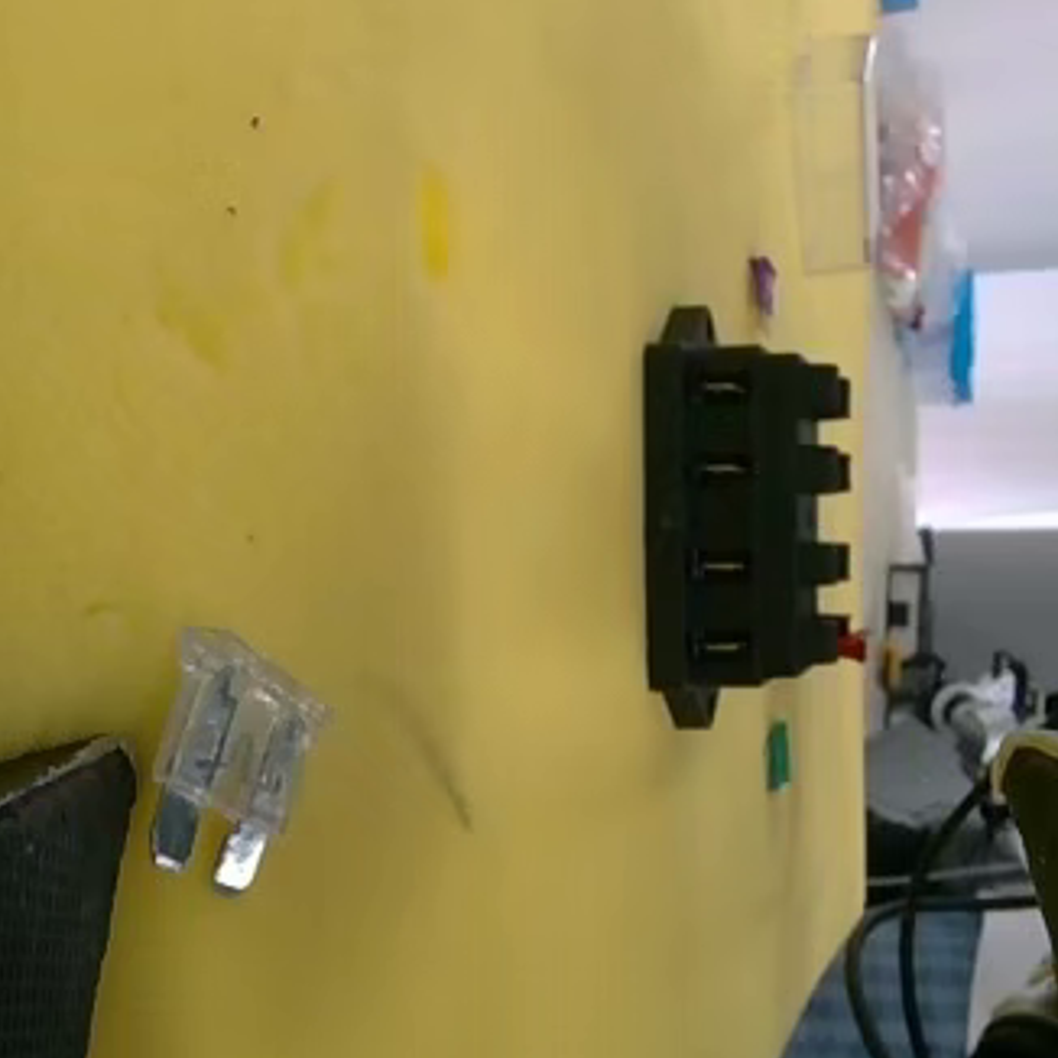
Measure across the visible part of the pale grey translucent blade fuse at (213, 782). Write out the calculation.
Real size ≈ 2.0 cm
Edge pixels: (181, 869), (262, 656)
Size in the image = √((262 − 181)² + (869 − 656)²) = 228 px
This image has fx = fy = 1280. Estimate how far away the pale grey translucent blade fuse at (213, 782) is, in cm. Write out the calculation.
Distance from the camera = focal length × real size ÷ size in the image = 1280 × 2.0 ÷ 228 = 11.2 cm
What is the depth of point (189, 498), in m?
0.10
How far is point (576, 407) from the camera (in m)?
0.19
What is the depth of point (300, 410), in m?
0.12
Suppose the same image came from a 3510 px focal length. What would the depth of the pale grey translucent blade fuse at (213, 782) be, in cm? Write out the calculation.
Distance from the camera = focal length × real size ÷ size in the image = 3510 × 2.0 ÷ 228 = 30.8 cm
